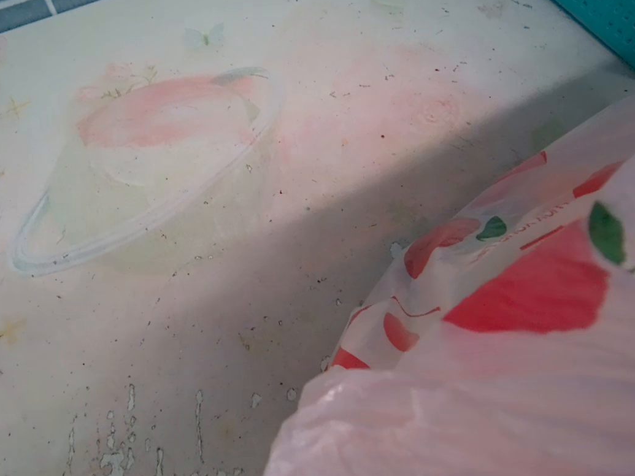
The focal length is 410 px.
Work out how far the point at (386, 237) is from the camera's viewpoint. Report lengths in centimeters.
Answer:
Approx. 32.6cm.
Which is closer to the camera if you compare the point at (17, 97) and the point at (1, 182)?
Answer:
The point at (1, 182).
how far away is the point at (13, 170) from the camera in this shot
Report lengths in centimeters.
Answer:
Approx. 34.1cm.
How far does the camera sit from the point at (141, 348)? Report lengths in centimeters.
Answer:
Approx. 26.8cm.
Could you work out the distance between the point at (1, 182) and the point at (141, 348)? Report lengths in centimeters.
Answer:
Approx. 20.1cm.
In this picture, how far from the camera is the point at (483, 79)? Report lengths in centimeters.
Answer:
Approx. 42.2cm.
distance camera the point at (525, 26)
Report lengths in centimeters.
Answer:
Approx. 46.4cm.
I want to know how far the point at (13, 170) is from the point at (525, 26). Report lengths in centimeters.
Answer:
Approx. 49.7cm.
